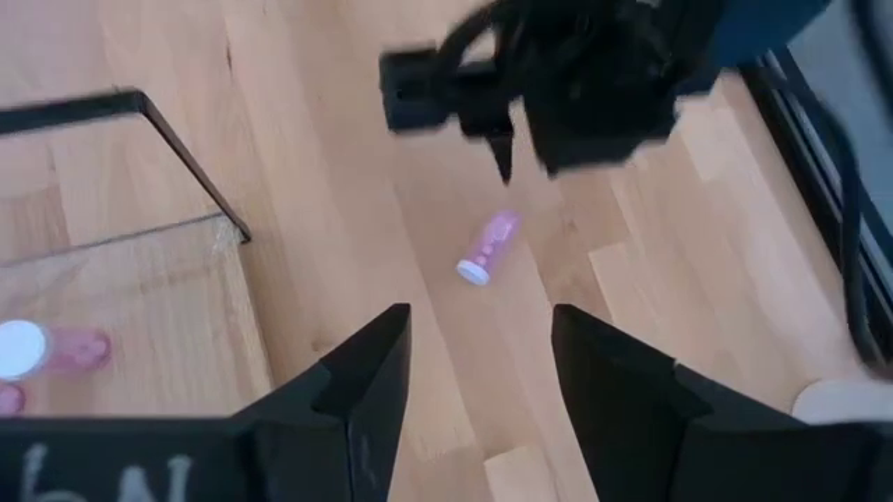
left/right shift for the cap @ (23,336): left 0.215 meters
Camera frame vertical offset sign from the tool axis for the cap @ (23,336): down
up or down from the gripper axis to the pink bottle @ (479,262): down
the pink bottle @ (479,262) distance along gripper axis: 0.236 meters
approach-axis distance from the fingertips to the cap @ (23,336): 0.091 meters
